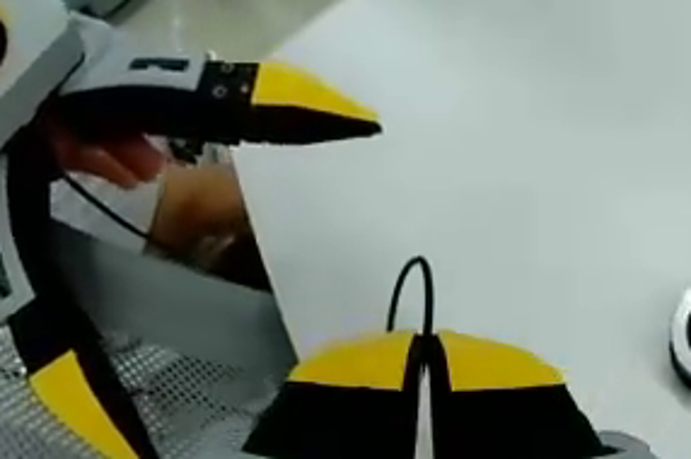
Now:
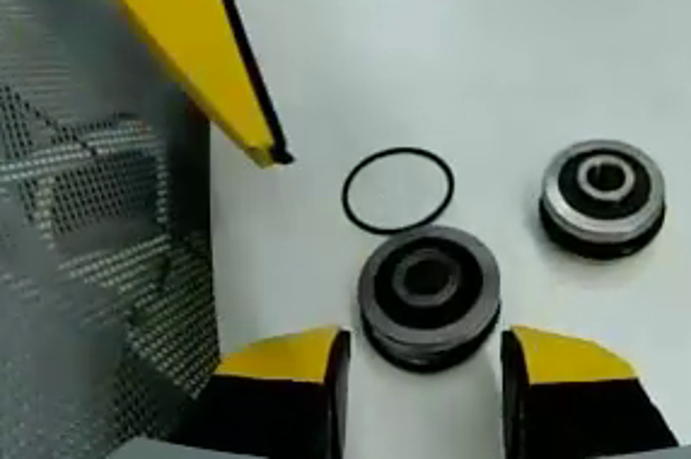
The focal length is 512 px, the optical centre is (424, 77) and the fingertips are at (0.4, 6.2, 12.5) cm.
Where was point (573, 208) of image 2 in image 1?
out of view
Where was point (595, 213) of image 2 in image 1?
out of view
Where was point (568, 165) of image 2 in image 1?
[687, 317]
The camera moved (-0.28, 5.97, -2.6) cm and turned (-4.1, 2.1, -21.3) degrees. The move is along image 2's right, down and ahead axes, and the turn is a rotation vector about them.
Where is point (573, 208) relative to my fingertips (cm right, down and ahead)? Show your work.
Same point in image 1: out of view, so can't triangulate
Depth by eye: about 15.4 cm
Right of the camera: about 4.7 cm
Down from the camera: about 4.2 cm
Offset = (right, down, depth) - fingertips = (4.7, 4.2, 15.4) - (0.4, 6.2, 12.5) = (4.3, -2.0, 2.9) cm
Between the fingers? no
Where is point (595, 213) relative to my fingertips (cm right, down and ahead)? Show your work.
Same point in image 1: out of view, so can't triangulate
Depth by eye: about 15.0 cm
Right of the camera: about 5.3 cm
Down from the camera: about 4.3 cm
Offset = (right, down, depth) - fingertips = (5.3, 4.3, 15.0) - (0.4, 6.2, 12.5) = (4.9, -1.9, 2.5) cm
Between the fingers? no
